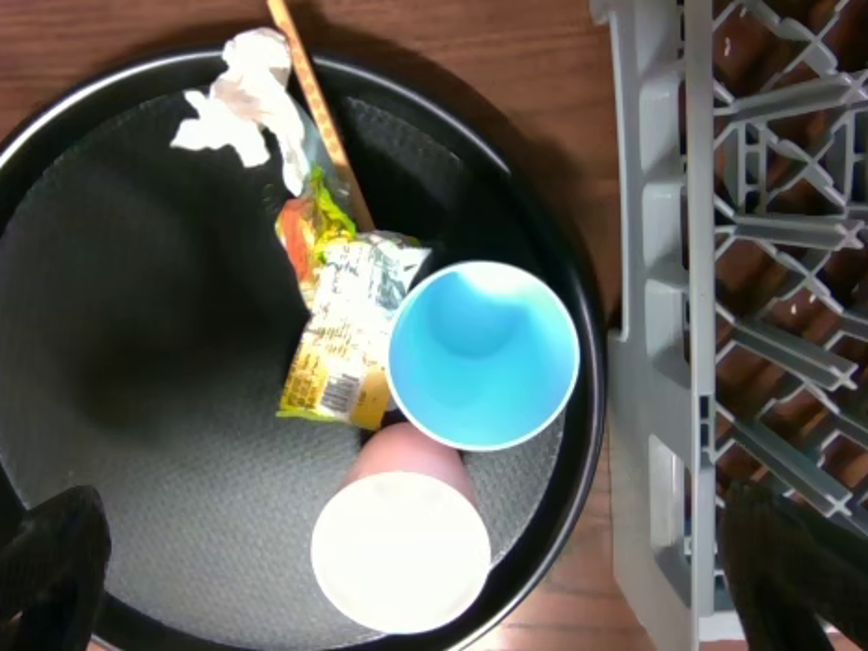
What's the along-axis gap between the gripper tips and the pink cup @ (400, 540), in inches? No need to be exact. ~5 in
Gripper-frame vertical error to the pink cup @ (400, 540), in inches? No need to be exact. Down by 5 in
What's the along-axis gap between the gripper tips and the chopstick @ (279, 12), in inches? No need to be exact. ~9 in
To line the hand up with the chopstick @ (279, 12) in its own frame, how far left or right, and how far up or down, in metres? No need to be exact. Left by 0.06 m and up by 0.08 m
